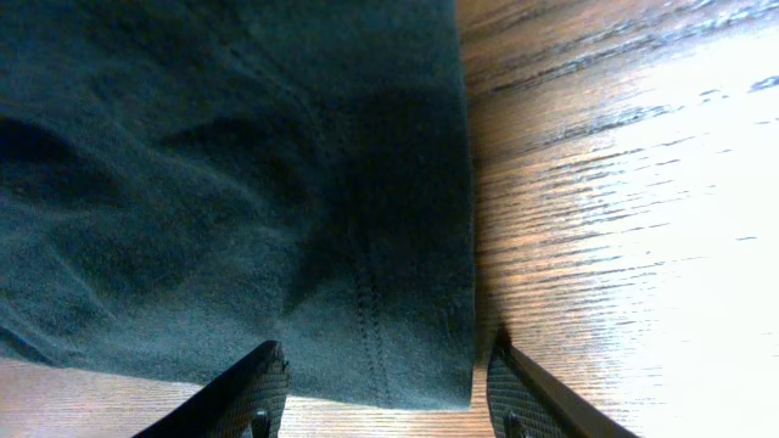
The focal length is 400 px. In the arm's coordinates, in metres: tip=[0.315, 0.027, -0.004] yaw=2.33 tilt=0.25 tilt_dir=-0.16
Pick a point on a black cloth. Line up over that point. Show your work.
Black cloth: at (236, 190)
Where the gripper would land: (385, 362)
Error right in the picture ≈ -0.030 m
Error up in the picture ≈ 0.044 m
Picture right, in the arm's axes = (cos(yaw), sin(yaw)) = (cos(2.33), sin(2.33)) = (-0.688, 0.725)
Picture up, in the arm's axes = (-sin(yaw), cos(yaw)) = (-0.725, -0.688)
Move = error right * picture right + error up * picture up = -0.030 * (-0.688, 0.725) + 0.044 * (-0.725, -0.688) = (-0.011, -0.052) m
New position = tip + move = (0.315, 0.027) + (-0.011, -0.052) = (0.304, -0.025) m
Length of the move = sqrt((-0.011)^2 + (-0.052)^2) = 0.053 m
Lined up before moving (within 0.02 m)? 0.053 >= 0.02, so no
